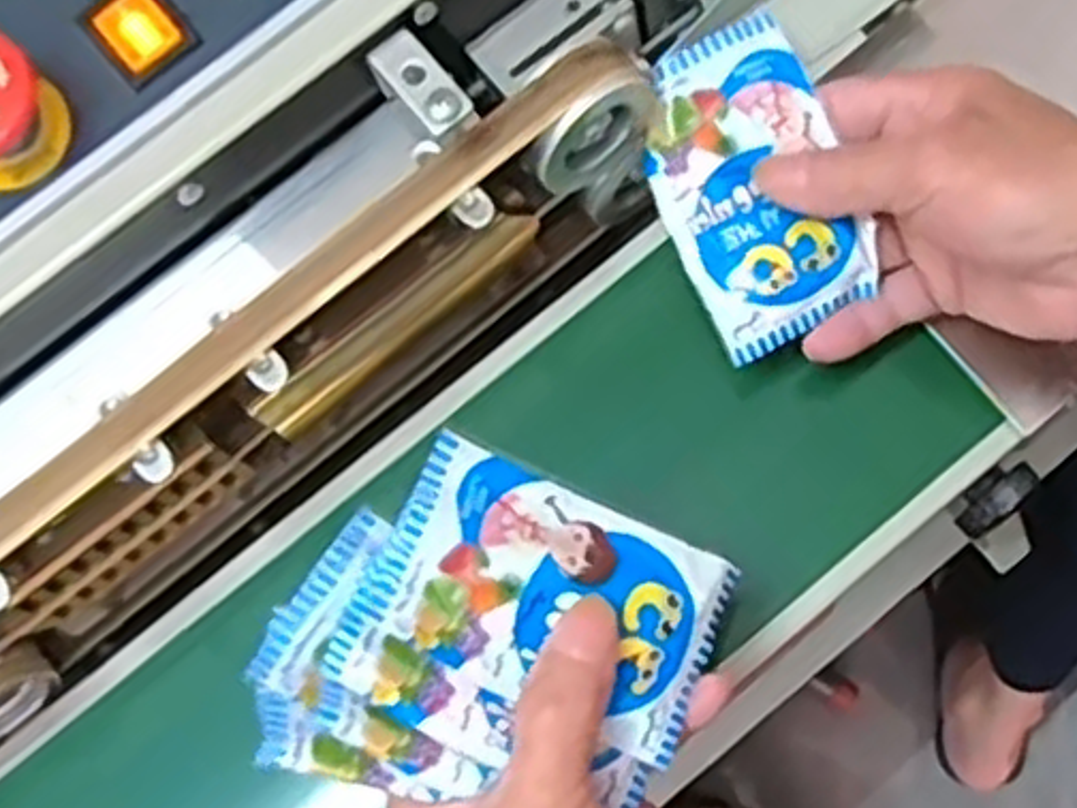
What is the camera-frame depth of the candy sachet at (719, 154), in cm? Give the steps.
Edge pixels: (684, 44), (812, 332)
Real span across the view: about 10.9 cm
Span in the image = sqrt((812 - 684)^2 + (332 - 44)^2) = 315 px
Focal length: about 1290 px
Distance = focal length * real span / span in the image = 1290 * 10.9 / 315 = 44.6 cm
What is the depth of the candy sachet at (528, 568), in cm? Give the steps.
Edge pixels: (378, 567), (686, 713)
Real span across the view: about 10.0 cm
Span in the image = sqrt((686 - 378)^2 + (713 - 567)^2) = 341 px
Distance = focal length * real span / span in the image = 1290 * 10.0 / 341 = 37.8 cm
